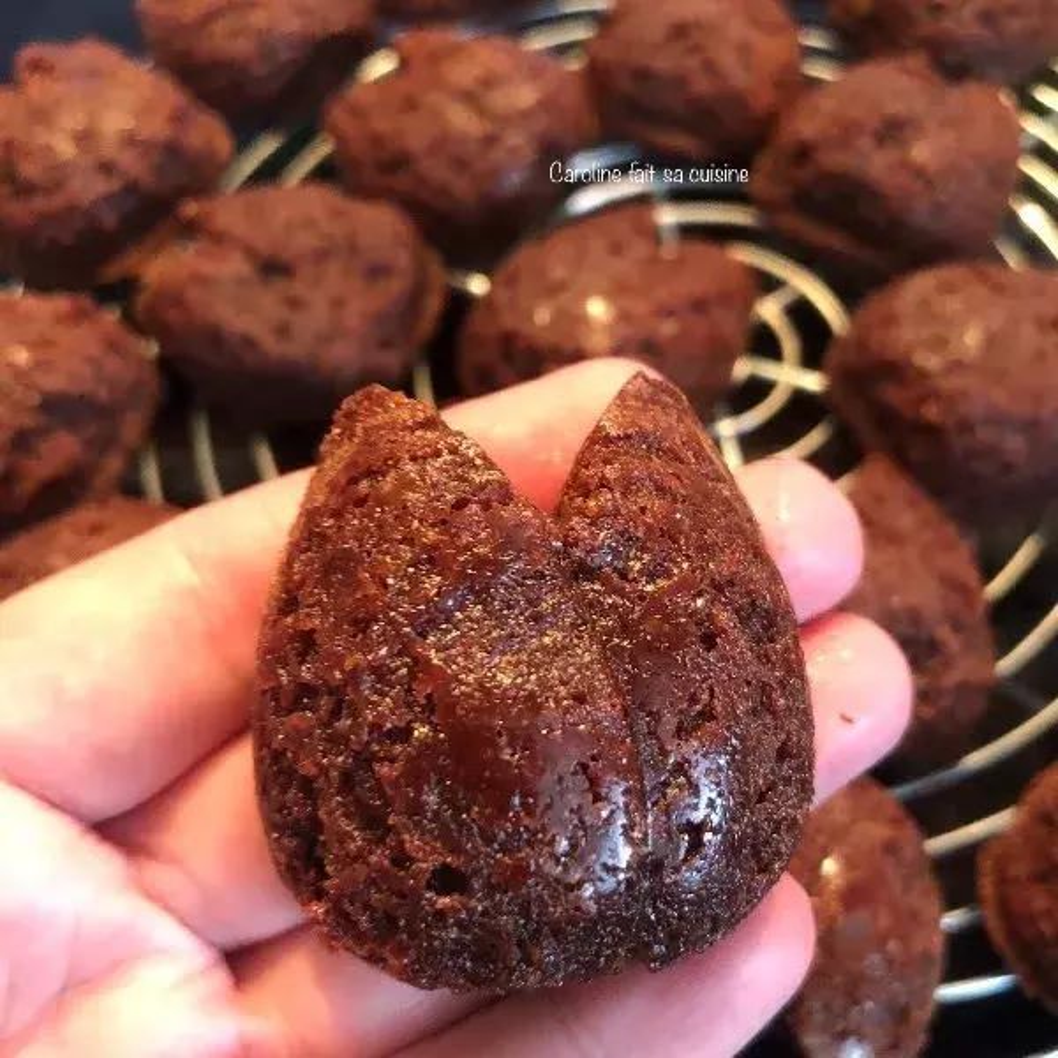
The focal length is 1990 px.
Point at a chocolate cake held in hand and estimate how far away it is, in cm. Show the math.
Pixel: (529, 704)
Endpoints: (429, 408), (566, 979)
Apparent size = √((566 - 429)² + (979 - 408)²) = 587 px
Physical size ≈ 4.9 cm
Depth = focal length · physical size / apparent size = 1990 · 4.9 / 587 = 16.6 cm
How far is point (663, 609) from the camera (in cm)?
16.7
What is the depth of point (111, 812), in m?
0.201
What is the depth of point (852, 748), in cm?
20.2
